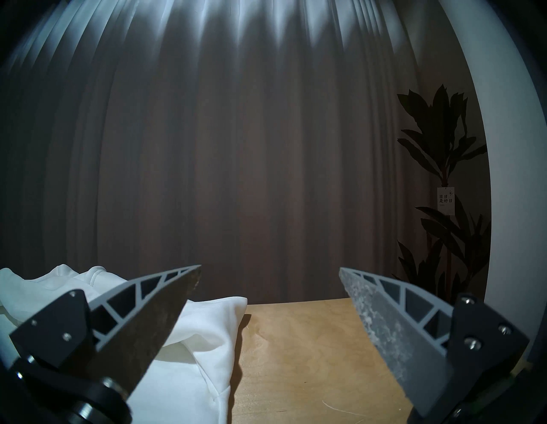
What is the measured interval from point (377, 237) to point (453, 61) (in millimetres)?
1277

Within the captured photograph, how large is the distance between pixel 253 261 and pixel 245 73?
0.960 m

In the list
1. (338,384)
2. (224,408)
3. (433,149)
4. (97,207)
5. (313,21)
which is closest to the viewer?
(224,408)

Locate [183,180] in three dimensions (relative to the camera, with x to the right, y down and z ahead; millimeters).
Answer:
(-416, -142, 974)

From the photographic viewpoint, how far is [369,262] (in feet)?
3.400

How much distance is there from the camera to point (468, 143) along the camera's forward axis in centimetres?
76.5

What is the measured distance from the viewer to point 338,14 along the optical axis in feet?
3.587

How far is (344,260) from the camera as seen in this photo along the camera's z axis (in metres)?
1.030

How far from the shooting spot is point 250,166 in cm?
100.6

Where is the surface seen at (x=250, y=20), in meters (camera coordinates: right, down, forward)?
(-0.110, -1.084, 1.025)

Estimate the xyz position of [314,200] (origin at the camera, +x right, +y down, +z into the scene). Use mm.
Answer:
(220, -51, 1020)

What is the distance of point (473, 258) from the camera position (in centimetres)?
70.5

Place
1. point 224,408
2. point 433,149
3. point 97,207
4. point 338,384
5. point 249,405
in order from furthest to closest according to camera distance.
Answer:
point 97,207
point 433,149
point 338,384
point 249,405
point 224,408

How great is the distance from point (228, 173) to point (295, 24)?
0.940 m

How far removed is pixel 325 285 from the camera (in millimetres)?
1020

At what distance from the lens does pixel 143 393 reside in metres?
0.172

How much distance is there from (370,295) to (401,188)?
1207mm

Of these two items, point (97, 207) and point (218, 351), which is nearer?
point (218, 351)

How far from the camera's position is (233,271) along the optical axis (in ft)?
3.252

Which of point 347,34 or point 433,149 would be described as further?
point 347,34

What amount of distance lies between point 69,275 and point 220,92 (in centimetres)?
99.6

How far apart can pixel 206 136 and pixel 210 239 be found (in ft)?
1.626

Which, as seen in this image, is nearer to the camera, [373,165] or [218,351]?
[218,351]
